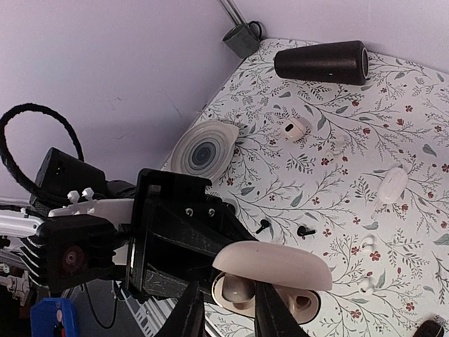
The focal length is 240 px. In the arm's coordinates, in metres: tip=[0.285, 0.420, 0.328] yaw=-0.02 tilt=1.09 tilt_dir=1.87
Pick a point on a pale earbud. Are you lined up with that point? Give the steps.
Pale earbud: at (237, 291)
Where the gripper would land if it went straight down: (233, 289)
Error right in the image ≈ 0.001 m
Error up in the image ≈ -0.001 m
Image right, in the arm's axes = (cos(yaw), sin(yaw)) = (cos(-0.02), sin(-0.02)) = (1.000, -0.020)
Image up, in the arm's axes = (-sin(yaw), cos(yaw)) = (0.020, 1.000)
Move = error right × image right + error up × image up = 0.001 × (1.000, -0.020) + (-0.001) × (0.020, 1.000) = (0.001, -0.001) m
Target = tip + move = (0.285, 0.420) + (0.001, -0.001) = (0.286, 0.419) m
Length of the move = √(0.001² + (-0.001)²) = 0.001 m
Lined up (within 0.02 m)? 0.001 < 0.02, so yes
